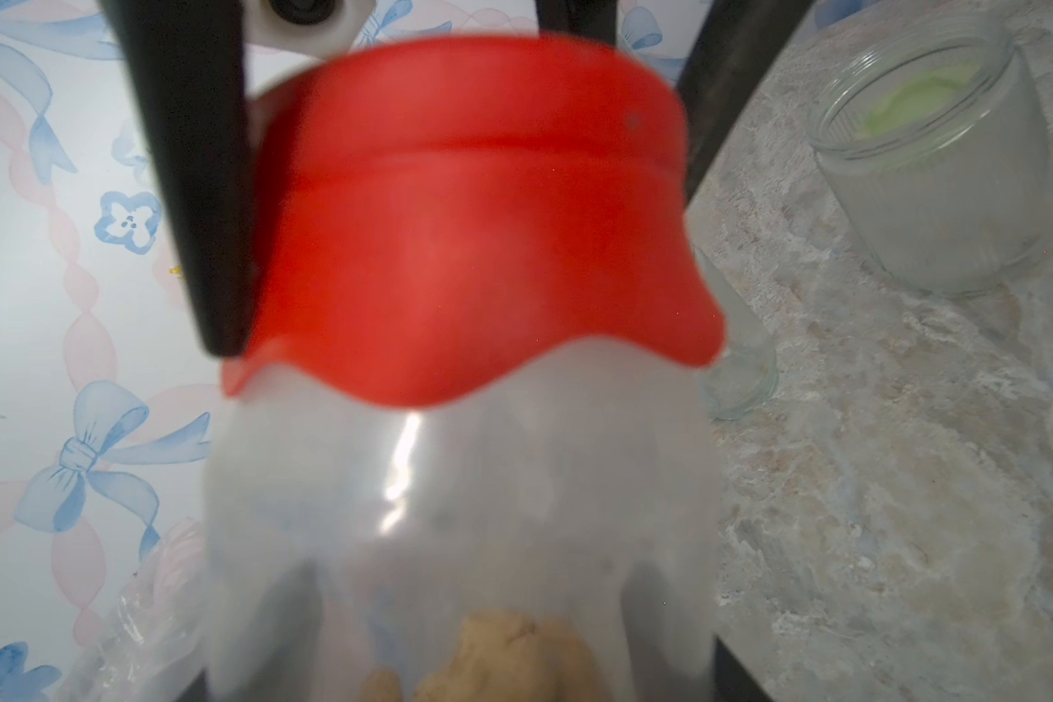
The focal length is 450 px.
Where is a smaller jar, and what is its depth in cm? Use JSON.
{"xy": [925, 129], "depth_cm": 21.0}
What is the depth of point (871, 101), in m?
0.247
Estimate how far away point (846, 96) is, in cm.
25.5
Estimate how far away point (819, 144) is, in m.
0.252
